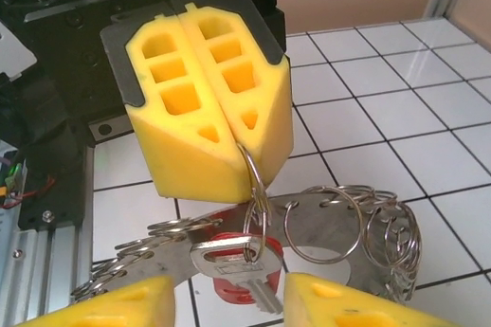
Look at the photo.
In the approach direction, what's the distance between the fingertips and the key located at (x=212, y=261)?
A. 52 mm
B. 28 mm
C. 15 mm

C

